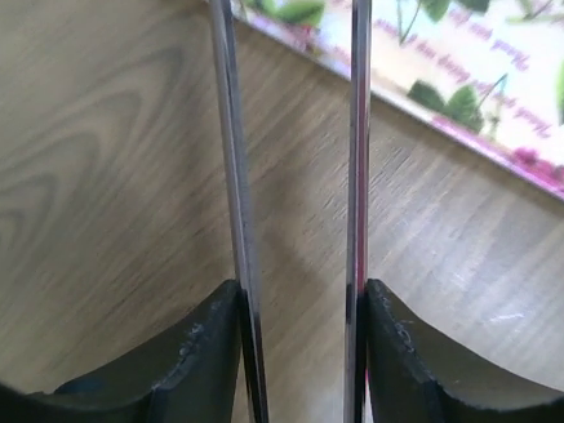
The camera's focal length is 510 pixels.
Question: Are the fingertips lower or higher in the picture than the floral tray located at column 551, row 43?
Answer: In the picture, the fingertips appear lower than the floral tray located at column 551, row 43.

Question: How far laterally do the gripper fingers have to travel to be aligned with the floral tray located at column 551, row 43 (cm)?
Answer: That's 9.3 cm to the right.

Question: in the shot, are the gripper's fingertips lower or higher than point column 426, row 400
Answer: The gripper's fingertips are higher in the shot.

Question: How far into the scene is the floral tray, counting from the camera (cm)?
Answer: It's about 18.5 cm away.

